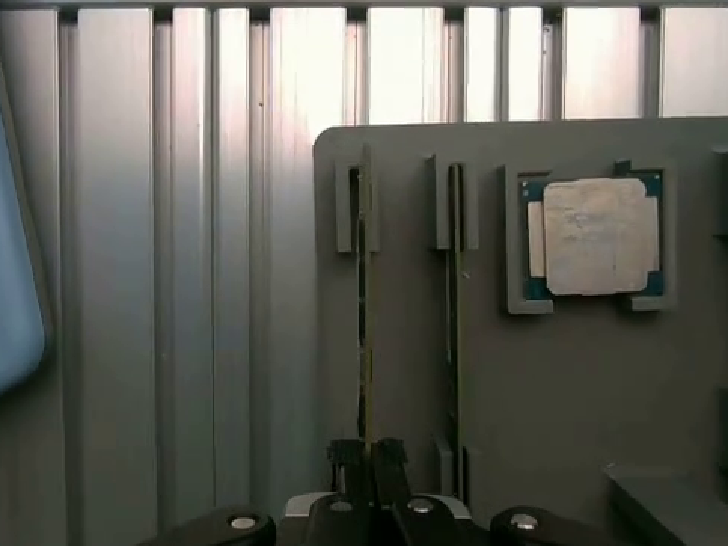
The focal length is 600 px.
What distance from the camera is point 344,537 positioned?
96 mm

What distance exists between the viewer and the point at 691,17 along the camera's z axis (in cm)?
24.5

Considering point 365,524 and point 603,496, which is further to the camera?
point 603,496

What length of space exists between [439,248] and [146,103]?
0.134m

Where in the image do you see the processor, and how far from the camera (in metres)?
(594,236), 0.227 metres

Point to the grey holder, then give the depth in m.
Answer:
(498,391), 0.242 m

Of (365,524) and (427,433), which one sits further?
(427,433)

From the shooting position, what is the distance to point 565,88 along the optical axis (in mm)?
244

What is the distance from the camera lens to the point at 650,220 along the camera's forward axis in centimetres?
22.8

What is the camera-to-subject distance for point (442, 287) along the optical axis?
239 millimetres

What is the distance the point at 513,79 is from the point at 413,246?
0.080 metres

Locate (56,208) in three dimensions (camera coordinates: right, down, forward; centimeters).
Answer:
(-12.8, -2.7, 23.9)

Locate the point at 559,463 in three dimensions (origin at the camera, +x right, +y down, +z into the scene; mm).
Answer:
(79, 77, 245)

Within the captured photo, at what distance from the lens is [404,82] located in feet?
0.795

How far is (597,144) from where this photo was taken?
0.239m

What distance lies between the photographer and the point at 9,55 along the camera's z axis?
0.770 feet

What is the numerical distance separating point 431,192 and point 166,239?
11.1 centimetres

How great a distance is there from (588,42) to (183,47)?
16.6 centimetres

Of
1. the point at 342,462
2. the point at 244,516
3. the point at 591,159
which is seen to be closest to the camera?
the point at 244,516

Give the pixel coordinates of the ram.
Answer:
(362, 297)
